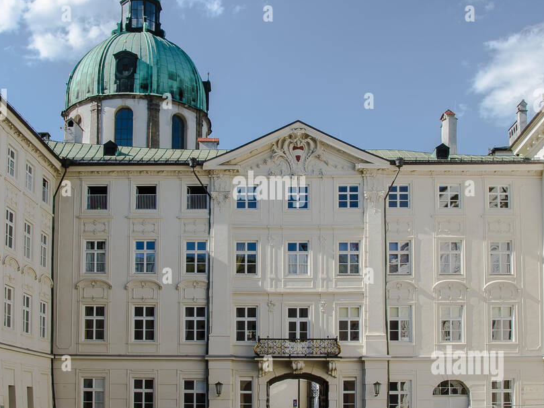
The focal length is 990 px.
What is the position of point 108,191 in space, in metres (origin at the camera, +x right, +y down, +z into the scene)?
(-7.41, -0.58, 45.06)

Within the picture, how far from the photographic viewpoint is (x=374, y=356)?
42440mm

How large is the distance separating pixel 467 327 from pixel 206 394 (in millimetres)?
11762

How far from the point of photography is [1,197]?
122 feet

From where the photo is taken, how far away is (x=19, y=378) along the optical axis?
38.9m

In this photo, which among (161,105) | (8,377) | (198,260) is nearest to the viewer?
(8,377)

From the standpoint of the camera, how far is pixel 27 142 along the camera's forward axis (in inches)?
1595

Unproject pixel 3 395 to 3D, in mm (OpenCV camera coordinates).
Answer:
(-10001, 7142, 36885)

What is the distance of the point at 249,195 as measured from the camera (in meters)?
44.5

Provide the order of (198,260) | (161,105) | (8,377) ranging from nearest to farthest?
(8,377) → (198,260) → (161,105)

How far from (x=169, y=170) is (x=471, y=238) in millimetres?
13764

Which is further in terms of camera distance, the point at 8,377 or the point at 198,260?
the point at 198,260

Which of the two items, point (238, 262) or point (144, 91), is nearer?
point (238, 262)

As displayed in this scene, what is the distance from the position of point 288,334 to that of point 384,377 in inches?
178

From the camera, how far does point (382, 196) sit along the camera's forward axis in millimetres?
44090

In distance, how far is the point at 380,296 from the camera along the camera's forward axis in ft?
142

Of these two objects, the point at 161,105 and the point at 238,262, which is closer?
the point at 238,262

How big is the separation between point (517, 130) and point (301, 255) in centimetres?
1251

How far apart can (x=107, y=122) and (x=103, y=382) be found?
1938 centimetres

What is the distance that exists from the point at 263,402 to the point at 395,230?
9541 millimetres

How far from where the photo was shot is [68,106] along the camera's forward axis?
199ft

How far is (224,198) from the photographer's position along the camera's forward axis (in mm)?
44254

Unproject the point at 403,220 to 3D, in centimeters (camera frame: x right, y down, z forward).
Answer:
(587, 75, 4426)
